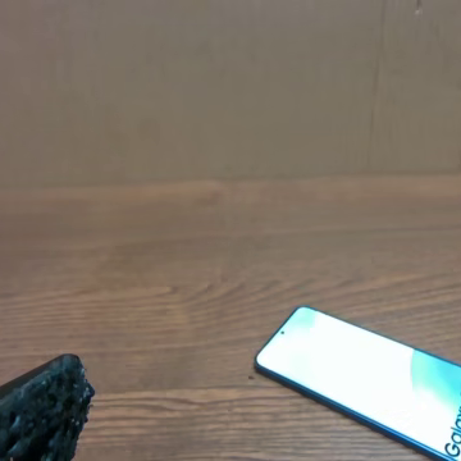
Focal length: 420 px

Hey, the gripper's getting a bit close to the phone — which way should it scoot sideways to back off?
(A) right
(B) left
B
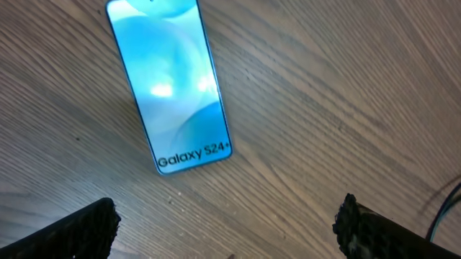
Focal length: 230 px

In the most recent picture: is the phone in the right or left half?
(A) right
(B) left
B
